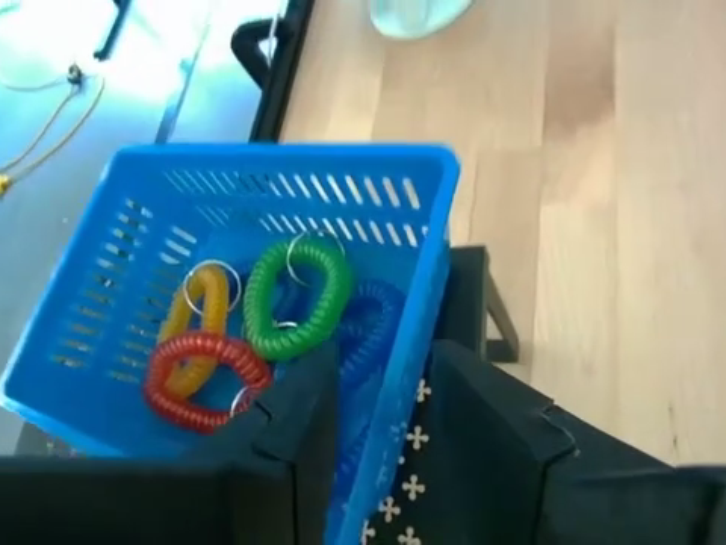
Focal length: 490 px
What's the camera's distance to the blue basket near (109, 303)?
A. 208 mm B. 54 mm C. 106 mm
A
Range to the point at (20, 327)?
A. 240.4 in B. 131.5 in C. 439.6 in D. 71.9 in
D
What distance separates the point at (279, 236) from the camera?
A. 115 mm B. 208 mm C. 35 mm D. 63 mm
B
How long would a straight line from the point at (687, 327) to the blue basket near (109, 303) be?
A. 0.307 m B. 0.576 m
A
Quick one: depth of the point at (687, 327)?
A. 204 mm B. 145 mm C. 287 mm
C
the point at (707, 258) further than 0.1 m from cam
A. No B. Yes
B
